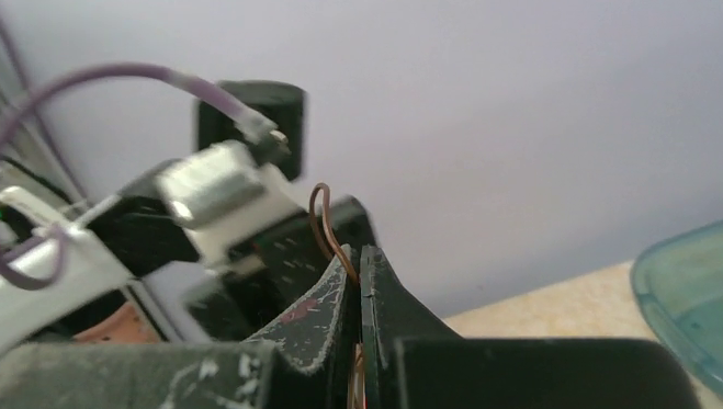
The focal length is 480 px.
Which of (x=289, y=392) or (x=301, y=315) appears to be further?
(x=301, y=315)

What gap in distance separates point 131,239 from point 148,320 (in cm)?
51.1

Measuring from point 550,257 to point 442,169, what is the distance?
230 mm

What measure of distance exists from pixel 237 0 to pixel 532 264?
1.871ft

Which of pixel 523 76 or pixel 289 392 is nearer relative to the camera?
pixel 289 392

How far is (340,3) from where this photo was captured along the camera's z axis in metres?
0.586

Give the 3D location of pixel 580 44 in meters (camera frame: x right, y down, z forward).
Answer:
(0.286, -0.208, 0.599)

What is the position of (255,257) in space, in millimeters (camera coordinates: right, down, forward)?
(-56, 27, 252)

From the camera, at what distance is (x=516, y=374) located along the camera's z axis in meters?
0.032

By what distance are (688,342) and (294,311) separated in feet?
1.597

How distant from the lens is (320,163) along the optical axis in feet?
2.223

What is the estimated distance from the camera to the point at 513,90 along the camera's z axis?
626 millimetres

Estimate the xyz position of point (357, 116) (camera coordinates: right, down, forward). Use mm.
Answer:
(-6, -120, 647)

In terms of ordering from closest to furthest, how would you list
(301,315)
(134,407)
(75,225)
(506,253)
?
1. (134,407)
2. (301,315)
3. (75,225)
4. (506,253)

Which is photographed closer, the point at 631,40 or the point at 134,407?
the point at 134,407

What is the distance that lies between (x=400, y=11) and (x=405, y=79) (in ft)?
0.281

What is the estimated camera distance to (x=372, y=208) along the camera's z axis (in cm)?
70.6

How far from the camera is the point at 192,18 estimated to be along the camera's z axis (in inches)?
23.52

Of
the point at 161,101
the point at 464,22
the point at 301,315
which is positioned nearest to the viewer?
the point at 301,315

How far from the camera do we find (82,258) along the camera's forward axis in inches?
13.72

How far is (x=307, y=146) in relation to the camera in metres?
0.667

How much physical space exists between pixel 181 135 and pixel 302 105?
41.1cm

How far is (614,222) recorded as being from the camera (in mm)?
705
